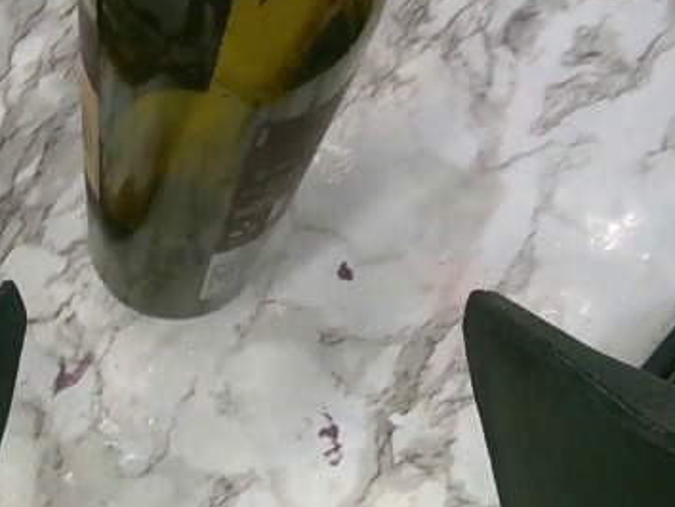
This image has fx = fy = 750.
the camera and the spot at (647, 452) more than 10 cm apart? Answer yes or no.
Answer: no
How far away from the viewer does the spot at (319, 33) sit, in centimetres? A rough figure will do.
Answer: 16 cm
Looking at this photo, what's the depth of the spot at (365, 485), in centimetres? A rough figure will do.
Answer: 37 cm
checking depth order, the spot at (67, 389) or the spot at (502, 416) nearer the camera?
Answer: the spot at (502, 416)
